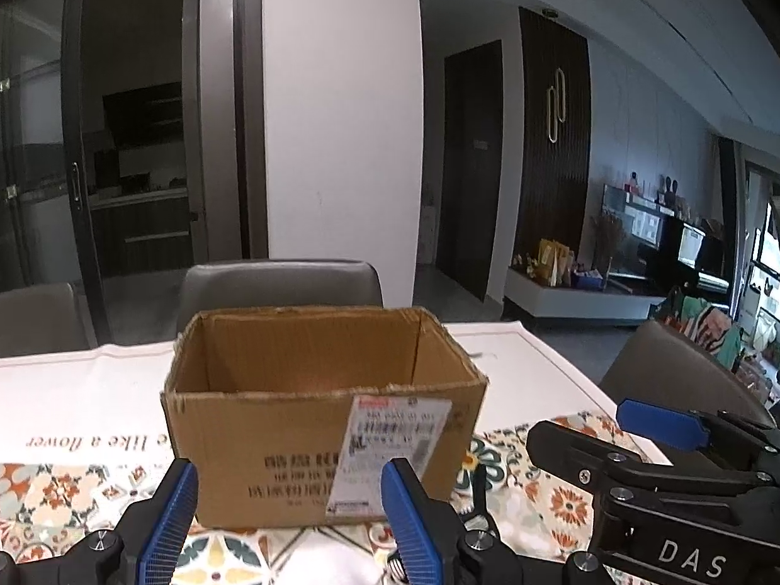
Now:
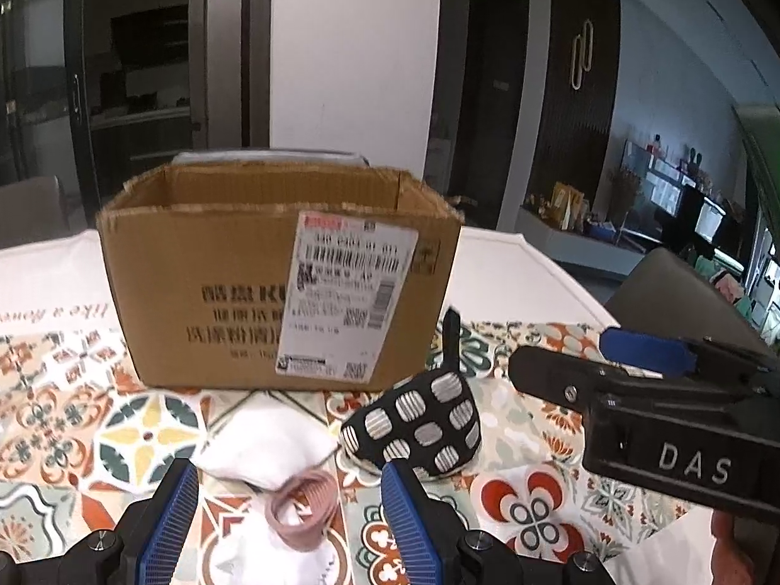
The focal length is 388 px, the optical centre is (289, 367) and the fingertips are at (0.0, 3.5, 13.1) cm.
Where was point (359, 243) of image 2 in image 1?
[403, 415]
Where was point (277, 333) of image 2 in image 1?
[329, 487]
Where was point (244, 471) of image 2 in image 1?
out of view
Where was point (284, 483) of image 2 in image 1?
out of view
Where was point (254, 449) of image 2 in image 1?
out of view
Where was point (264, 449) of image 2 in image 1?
out of view
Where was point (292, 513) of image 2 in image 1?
out of view
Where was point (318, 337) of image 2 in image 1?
[364, 487]
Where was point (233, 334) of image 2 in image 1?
[290, 490]
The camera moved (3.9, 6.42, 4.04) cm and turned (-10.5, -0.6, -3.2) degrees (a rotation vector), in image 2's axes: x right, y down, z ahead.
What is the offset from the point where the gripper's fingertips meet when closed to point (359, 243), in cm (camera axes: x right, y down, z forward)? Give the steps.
Match in image 1: (403, 415)
Lens distortion: too large to triangulate
Depth by eye: about 22.0 cm
Right of the camera: about 4.2 cm
Down from the camera: about -7.4 cm
From the fingertips = (right, down, depth) - fingertips = (4.2, -7.4, 22.0) - (0.0, 3.5, 13.1) = (4.2, -10.9, 8.9) cm
Is that point where the fingertips would close? no
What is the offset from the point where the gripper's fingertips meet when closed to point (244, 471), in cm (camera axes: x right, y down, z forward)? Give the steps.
Match in image 1: out of view, so can't triangulate
Depth by eye: about 22.1 cm
Right of the camera: about -2.6 cm
Down from the camera: about 6.1 cm
From the fingertips = (right, down, depth) - fingertips = (-2.6, 6.1, 22.1) - (0.0, 3.5, 13.1) = (-2.6, 2.6, 9.0) cm
Is that point where the fingertips would close? no
